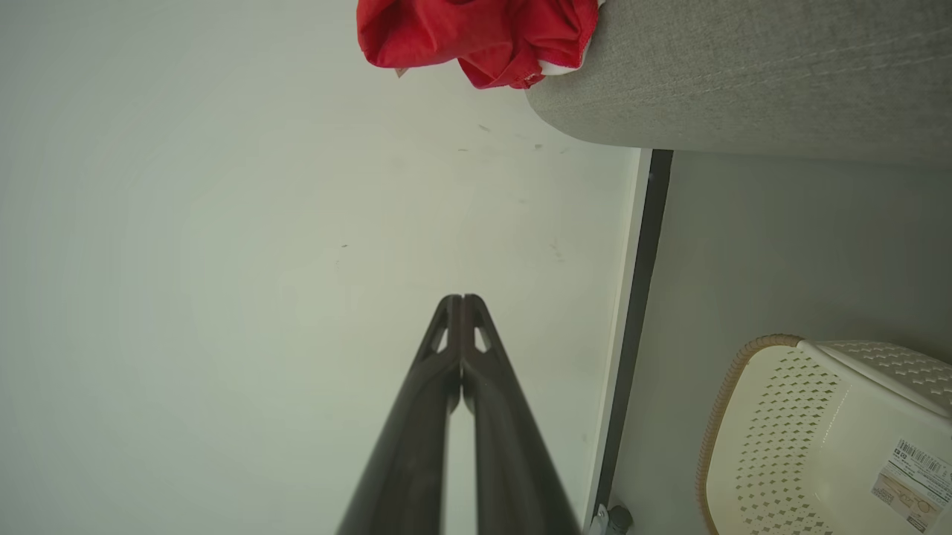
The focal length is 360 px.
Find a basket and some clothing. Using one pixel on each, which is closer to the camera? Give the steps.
Basket: at (817, 438), depth ≈ 43.0 cm
Clothing: at (477, 33), depth ≈ 21.7 cm
Comparison: 21.7 < 43.0
Closer to the camera: clothing
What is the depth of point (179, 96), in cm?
48.9
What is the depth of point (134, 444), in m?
0.715
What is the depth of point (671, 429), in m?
0.702
